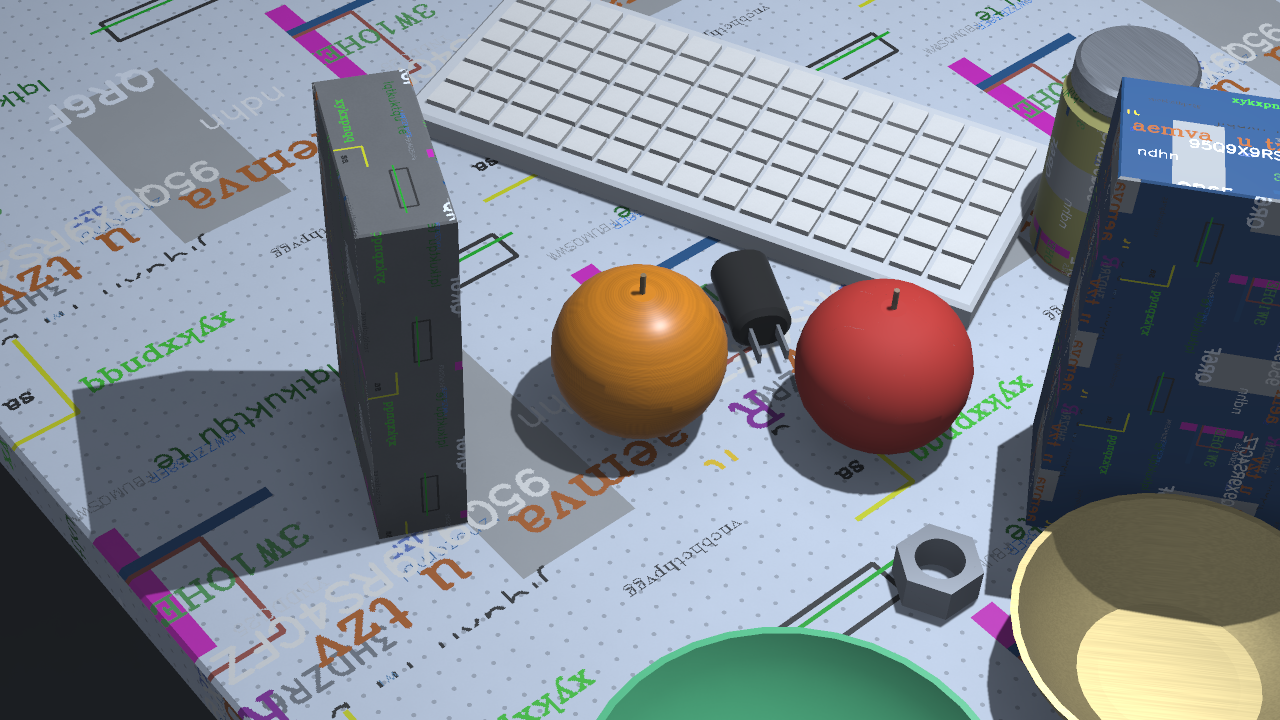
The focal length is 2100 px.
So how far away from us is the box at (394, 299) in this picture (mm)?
772mm
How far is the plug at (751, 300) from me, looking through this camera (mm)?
941mm
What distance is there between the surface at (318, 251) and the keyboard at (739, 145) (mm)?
212mm
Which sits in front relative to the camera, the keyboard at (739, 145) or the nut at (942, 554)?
The nut
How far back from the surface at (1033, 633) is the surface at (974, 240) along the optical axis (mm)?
164mm
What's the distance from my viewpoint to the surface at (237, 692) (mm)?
813mm
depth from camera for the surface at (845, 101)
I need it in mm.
1053mm
